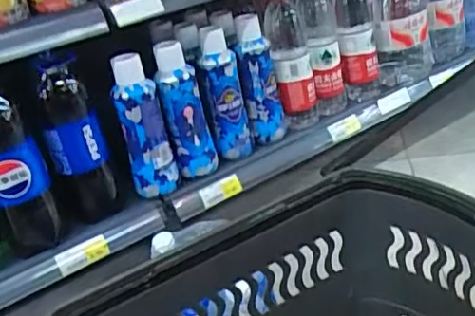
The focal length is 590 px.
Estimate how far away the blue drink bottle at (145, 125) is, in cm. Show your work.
Edge pixels: (123, 53), (159, 196)
Real span ~ 27.5 cm
Span in the image = sqrt((159 - 123)**2 + (196 - 53)**2) = 147 px
Depth = focal length * real span / span in the image = 590 * 27.5 / 147 = 110.4 cm
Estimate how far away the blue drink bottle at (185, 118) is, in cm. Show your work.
Edge pixels: (165, 41), (202, 176)
Real span ~ 27.6 cm
Span in the image = sqrt((202 - 165)**2 + (176 - 41)**2) = 140 px
Depth = focal length * real span / span in the image = 590 * 27.6 / 140 = 116.3 cm
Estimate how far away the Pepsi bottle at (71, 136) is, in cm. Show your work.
Edge pixels: (43, 53), (102, 218)
Real span ~ 31.0 cm
Span in the image = sqrt((102 - 43)**2 + (218 - 53)**2) = 175 px
Depth = focal length * real span / span in the image = 590 * 31.0 / 175 = 104.5 cm
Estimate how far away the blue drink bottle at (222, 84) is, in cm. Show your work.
Edge pixels: (208, 26), (237, 160)
Real span ~ 28.3 cm
Span in the image = sqrt((237 - 208)**2 + (160 - 26)**2) = 137 px
Depth = focal length * real span / span in the image = 590 * 28.3 / 137 = 121.9 cm
